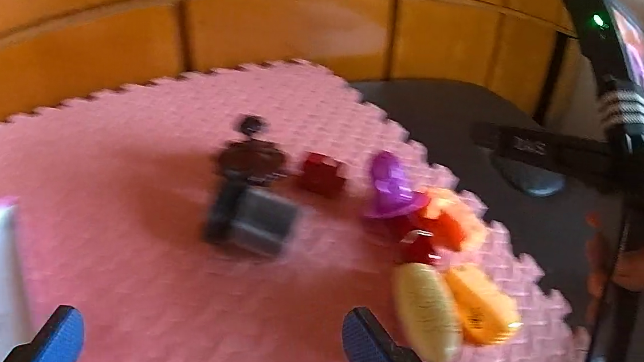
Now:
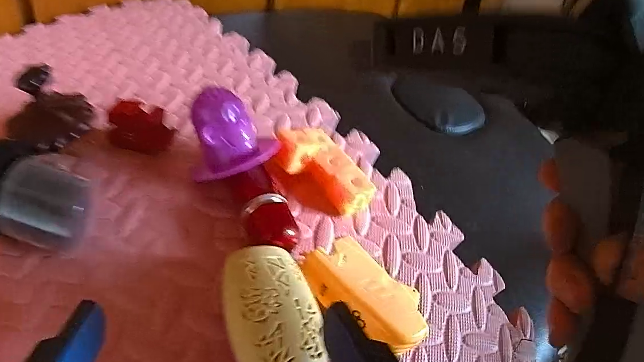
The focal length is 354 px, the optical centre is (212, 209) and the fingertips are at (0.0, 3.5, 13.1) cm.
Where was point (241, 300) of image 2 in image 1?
[410, 294]
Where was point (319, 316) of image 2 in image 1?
[456, 309]
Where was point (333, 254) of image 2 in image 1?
[462, 272]
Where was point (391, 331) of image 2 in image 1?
[497, 322]
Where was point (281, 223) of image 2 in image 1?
[427, 251]
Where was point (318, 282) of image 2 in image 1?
[452, 290]
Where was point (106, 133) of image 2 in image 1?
[296, 176]
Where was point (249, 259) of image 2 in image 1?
[413, 270]
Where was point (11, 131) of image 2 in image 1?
[223, 164]
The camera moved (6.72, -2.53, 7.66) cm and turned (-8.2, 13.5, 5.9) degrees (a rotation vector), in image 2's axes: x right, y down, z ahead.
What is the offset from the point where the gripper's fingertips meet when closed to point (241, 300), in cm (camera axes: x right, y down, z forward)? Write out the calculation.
In image 1: (410, 294)
Lens distortion: too large to triangulate
Depth: about 14.6 cm
Right of the camera = (x - centre x) * depth / focal length = (241 - 212) * 14.6 / 354 = 1.2 cm
Down from the camera = (y - centre y) * depth / focal length = (300 - 209) * 14.6 / 354 = 3.8 cm
From the fingertips = (right, down, depth) - fingertips = (1.2, 3.8, 14.6) - (0.0, 3.5, 13.1) = (1.2, 0.3, 1.5) cm
Would the fingertips close on that exact spot? maybe
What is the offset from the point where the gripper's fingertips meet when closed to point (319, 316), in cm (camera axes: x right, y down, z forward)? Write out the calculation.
In image 1: (456, 309)
Lens distortion: too large to triangulate
Depth: about 14.1 cm
Right of the camera: about 4.6 cm
Down from the camera: about 4.5 cm
From the fingertips = (right, down, depth) - fingertips = (4.6, 4.5, 14.1) - (0.0, 3.5, 13.1) = (4.6, 1.0, 1.0) cm
Would the fingertips close on that exact spot? maybe
